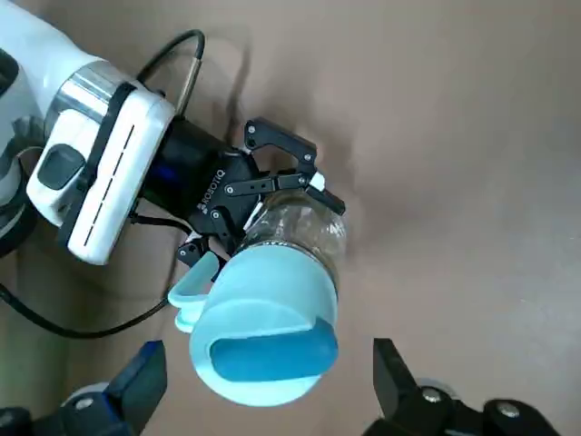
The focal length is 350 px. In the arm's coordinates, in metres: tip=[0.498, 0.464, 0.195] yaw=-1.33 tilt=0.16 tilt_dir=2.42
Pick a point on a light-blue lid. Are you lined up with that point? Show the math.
Light-blue lid: pixel (264, 331)
Spot straight below the gripper: (272, 342)
Offset right in the picture ≈ 0.000 m
Offset up in the picture ≈ 0.012 m
Picture right, in the arm's axes = (cos(yaw), sin(yaw)) = (cos(-1.33), sin(-1.33)) = (0.238, -0.971)
Picture up, in the arm's axes = (-sin(yaw), cos(yaw)) = (0.971, 0.238)
Move = offset right × picture right + offset up × picture up = 0.000 × (0.238, -0.971) + 0.012 × (0.971, 0.238) = (0.012, 0.003) m
Target = tip + move = (0.498, 0.464) + (0.012, 0.003) = (0.510, 0.467) m
Distance to move = √(0.012² + 0.003²) = 0.012 m
Lined up (within 0.02 m)? 0.012 < 0.02, so yes
